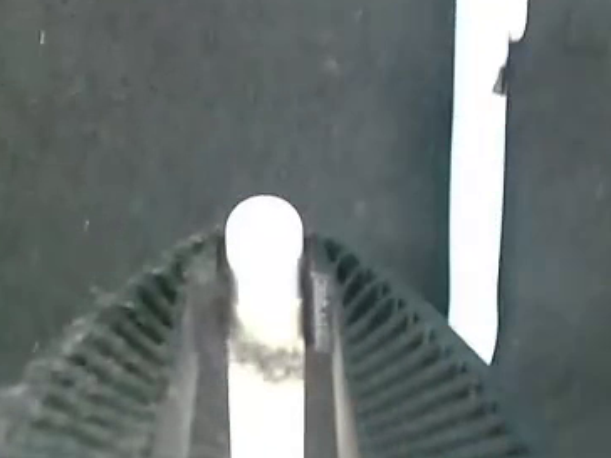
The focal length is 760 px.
Estimate depth: the long white pen seen at column 485, row 64. No need to be exact. Reply in plain English.
The distance from the camera to the long white pen seen at column 485, row 64 is 16 centimeters.
Estimate depth: pixel column 282, row 37. No need to be exact. Reply in plain English.
The distance from the camera to pixel column 282, row 37 is 16 centimeters.
Estimate depth: pixel column 158, row 222. No need to be exact. Reply in plain English.
The distance from the camera to pixel column 158, row 222 is 18 centimeters.
Estimate depth: pixel column 314, row 119. No need to be exact. Reply in plain English.
The distance from the camera to pixel column 314, row 119 is 17 centimeters.
Estimate depth: pixel column 601, row 252. No need to be exact. Reply in plain English.
The distance from the camera to pixel column 601, row 252 is 18 centimeters.
Estimate depth: pixel column 27, row 145. No need to be exact. Reply in plain English.
The distance from the camera to pixel column 27, row 145 is 17 centimeters.
Any idea how far pixel column 227, row 89 is from the long white pen seen at column 485, row 64? No need to be exact. Reply in plain English.
Measured in 3D, the distance from pixel column 227, row 89 to the long white pen seen at column 485, row 64 is 6 centimeters.
